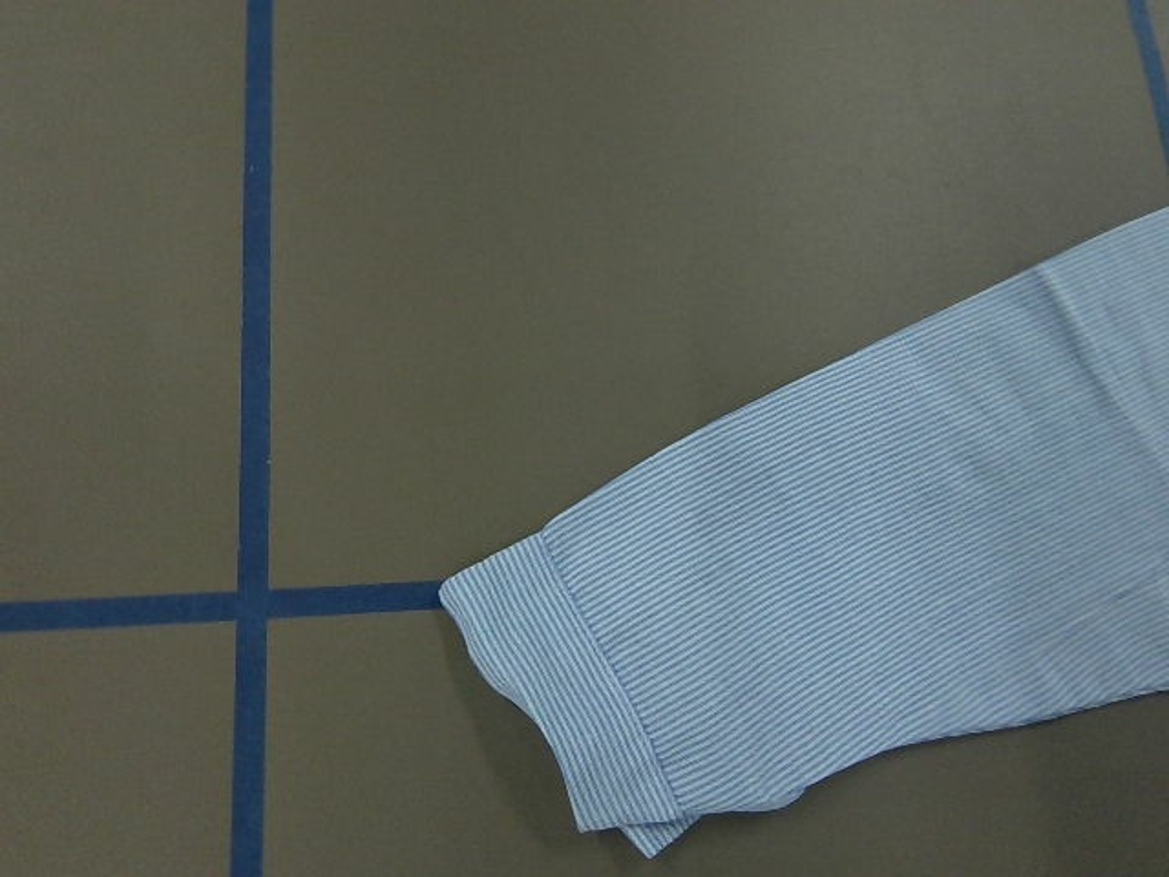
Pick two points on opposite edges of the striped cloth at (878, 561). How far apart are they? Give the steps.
Physical size ≈ 14.2 cm
Endpoints: (794, 383), (960, 733)
Size in pixels = √((960 − 794)² + (733 − 383)²) = 387 px
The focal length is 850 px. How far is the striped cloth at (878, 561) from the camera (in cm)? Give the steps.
Depth = focal length × physical size ÷ size in pixels = 850 × 14.2 ÷ 387 = 31.2 cm
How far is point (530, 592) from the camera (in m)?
0.296
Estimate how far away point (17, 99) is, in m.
0.313
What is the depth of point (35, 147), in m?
0.310
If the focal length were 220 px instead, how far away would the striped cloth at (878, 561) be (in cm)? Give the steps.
Depth = focal length × physical size ÷ size in pixels = 220 × 14.2 ÷ 387 = 8.1 cm
